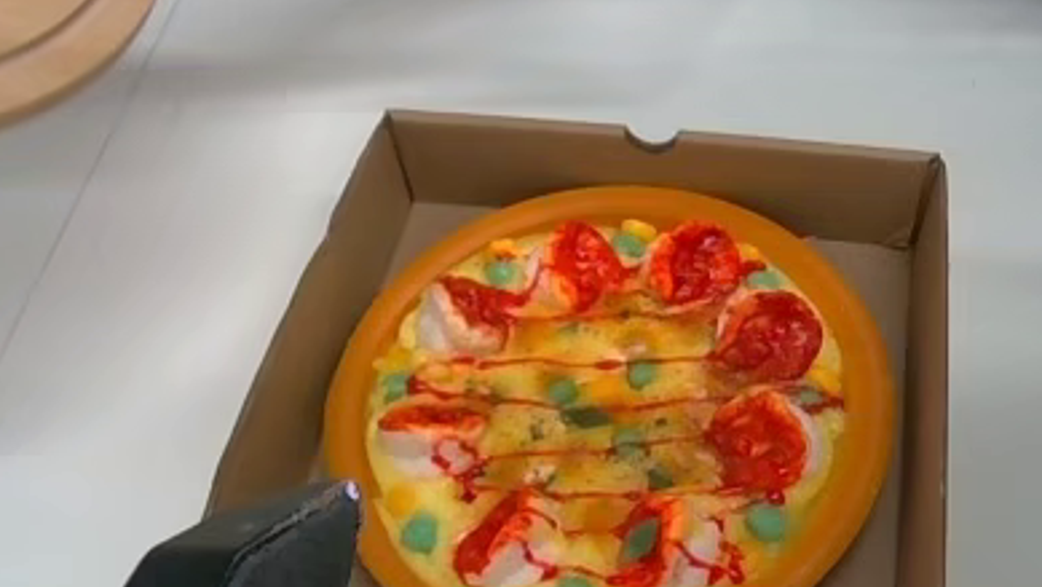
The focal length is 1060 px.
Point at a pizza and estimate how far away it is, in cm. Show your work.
Pixel: (606, 424)
Edges: (325, 430), (890, 430)
Apparent size = 890 - 325 = 565 px
Actual size: about 16.3 cm
Distance from the camera = focal length * actual size / apparent size = 1060 * 16.3 / 565 = 30.6 cm
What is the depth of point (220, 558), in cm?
7.3
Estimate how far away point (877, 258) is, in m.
0.357
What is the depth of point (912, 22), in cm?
42.7
